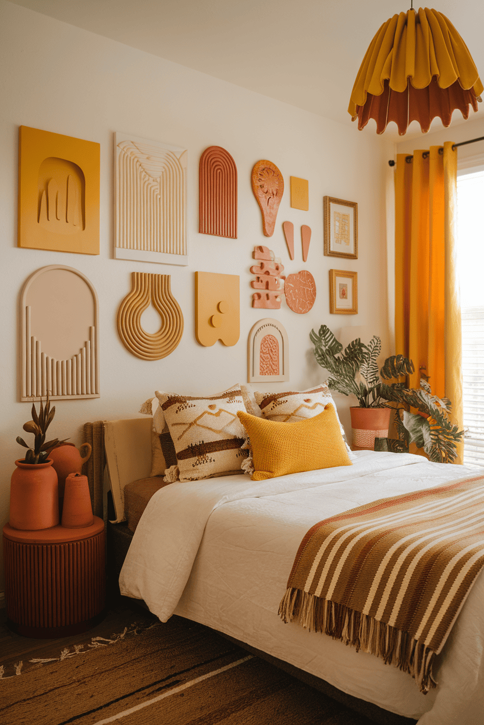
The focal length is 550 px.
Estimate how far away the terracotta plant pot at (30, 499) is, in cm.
230.1
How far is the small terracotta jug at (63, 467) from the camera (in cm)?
249.4
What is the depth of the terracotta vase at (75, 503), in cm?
235.9
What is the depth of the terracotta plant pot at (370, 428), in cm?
362.5
